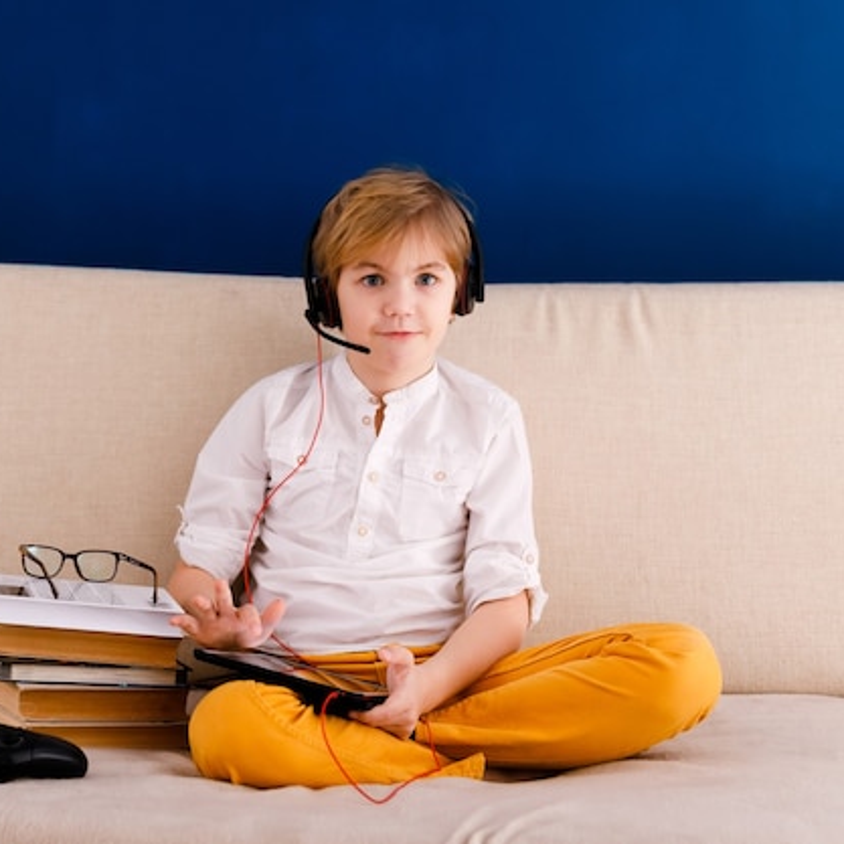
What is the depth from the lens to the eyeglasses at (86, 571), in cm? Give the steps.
Opposite edges: (21, 568), (158, 580)
True size parallel to the image plane ≈ 19.2 cm
Apparent size = √((158 - 21)² + (580 - 568)²) = 138 px
Focal length ≈ 1610 px
Distance from the camera = focal length · true size / apparent size = 1610 · 19.2 / 138 = 224.0 cm
